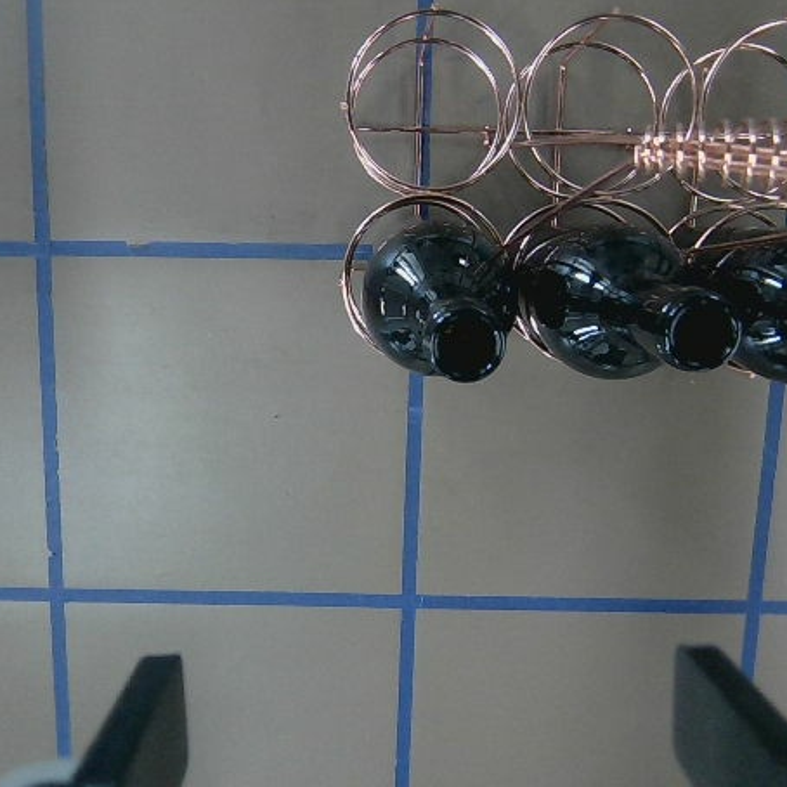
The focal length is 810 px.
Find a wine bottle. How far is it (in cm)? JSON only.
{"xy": [439, 302], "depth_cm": 30.2}
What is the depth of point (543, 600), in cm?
55.8
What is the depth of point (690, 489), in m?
0.54
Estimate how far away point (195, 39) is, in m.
0.50
